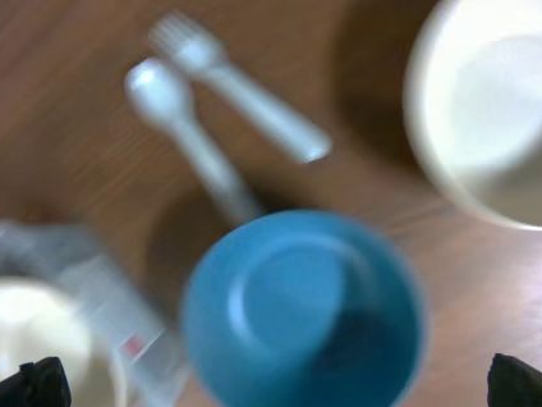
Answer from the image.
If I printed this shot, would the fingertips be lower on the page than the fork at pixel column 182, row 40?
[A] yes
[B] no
A
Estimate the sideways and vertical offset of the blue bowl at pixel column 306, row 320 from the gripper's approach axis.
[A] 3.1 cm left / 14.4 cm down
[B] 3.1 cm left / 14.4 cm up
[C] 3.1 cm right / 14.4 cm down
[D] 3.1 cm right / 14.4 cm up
C
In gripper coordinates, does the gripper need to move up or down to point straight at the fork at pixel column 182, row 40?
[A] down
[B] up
B
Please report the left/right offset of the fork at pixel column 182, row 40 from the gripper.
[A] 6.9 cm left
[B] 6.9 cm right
A
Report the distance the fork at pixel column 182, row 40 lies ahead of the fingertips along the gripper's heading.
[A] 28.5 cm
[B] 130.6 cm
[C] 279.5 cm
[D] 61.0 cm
A
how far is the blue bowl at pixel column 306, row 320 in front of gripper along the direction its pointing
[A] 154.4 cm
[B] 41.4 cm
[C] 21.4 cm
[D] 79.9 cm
C
